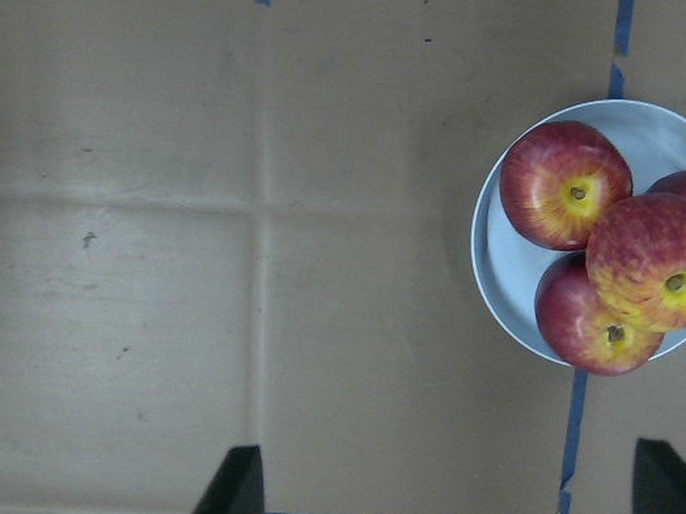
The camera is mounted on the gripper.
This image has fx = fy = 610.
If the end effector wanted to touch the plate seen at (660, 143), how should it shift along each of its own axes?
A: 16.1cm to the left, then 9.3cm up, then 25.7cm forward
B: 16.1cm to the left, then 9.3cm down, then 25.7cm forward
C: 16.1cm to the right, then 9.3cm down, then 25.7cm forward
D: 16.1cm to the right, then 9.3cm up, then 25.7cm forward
D: 16.1cm to the right, then 9.3cm up, then 25.7cm forward

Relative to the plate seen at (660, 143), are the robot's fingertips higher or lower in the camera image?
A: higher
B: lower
B: lower

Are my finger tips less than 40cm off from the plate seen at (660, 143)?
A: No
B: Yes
B: Yes

